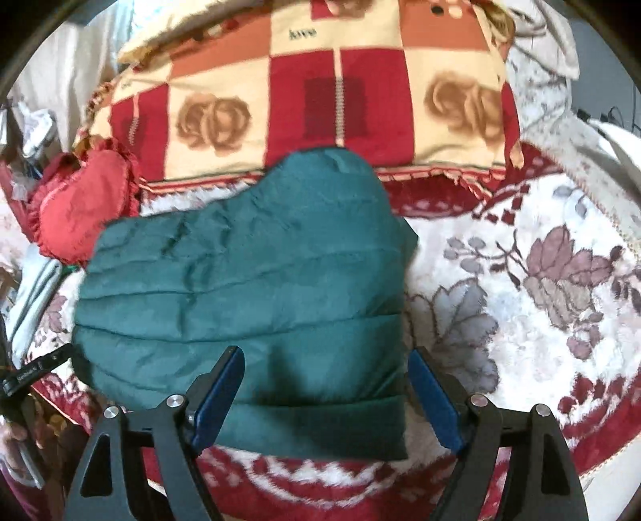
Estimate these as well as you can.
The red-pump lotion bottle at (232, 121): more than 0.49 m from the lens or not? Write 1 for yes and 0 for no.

No red-pump lotion bottle in view, so I can't say.

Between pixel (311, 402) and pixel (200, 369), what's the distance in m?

around 0.085 m

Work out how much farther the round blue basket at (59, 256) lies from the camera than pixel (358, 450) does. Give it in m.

I don't see the round blue basket anywhere in the frame.

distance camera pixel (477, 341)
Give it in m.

around 0.194 m

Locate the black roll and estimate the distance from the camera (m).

I can't answer that: there isn't a black roll in the photo.

